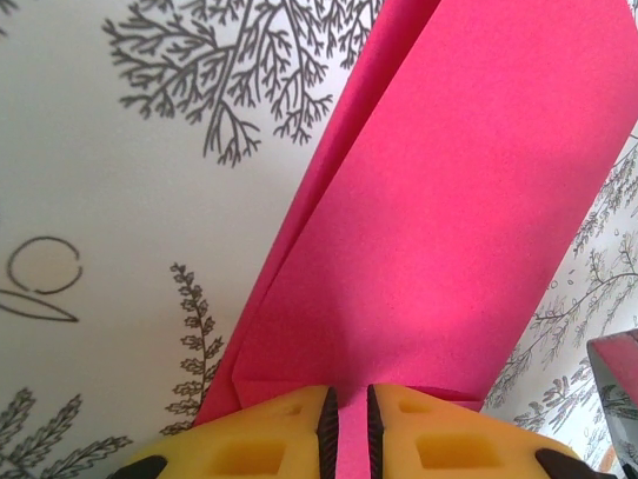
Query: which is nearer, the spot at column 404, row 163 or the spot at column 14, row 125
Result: The spot at column 14, row 125
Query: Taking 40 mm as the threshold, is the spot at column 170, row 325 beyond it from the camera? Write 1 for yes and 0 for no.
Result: 1
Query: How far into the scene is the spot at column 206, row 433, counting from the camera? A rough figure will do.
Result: Roughly 71 mm
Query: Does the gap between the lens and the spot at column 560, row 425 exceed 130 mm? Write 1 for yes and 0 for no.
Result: 1
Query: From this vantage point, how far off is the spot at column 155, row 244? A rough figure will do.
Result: Roughly 62 mm
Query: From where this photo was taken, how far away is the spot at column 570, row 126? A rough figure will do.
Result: Roughly 122 mm
